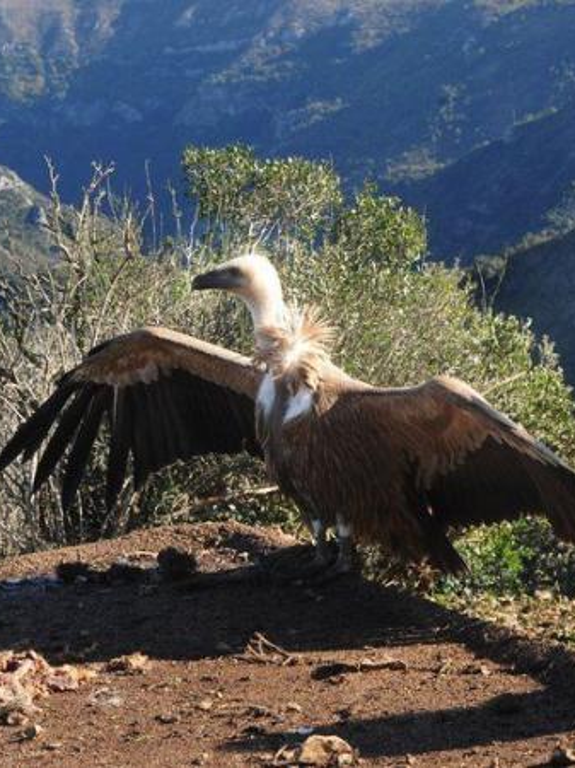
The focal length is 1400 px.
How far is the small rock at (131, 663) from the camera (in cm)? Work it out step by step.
Opposite edges: (104, 667), (152, 661)
Real span ≈ 19.7 cm
Span in the image = √((152 - 104)² + (667 - 661)²) = 48 px
Distance from the camera = focal length × real span / span in the image = 1400 × 19.7 / 48 = 574.6 cm
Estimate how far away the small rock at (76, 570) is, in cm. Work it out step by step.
Opposite edges: (55, 574), (90, 567)
Real span ≈ 19.0 cm
Span in the image = √((90 - 55)² + (574 - 567)²) = 36 px
Distance from the camera = focal length × real span / span in the image = 1400 × 19.0 / 36 = 738.9 cm
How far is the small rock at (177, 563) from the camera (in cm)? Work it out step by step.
Opposite edges: (156, 563), (198, 563)
Real span ≈ 21.4 cm
Span in the image = 198 - 156 = 42 px
Distance from the camera = focal length × real span / span in the image = 1400 × 21.4 / 42 = 713.3 cm
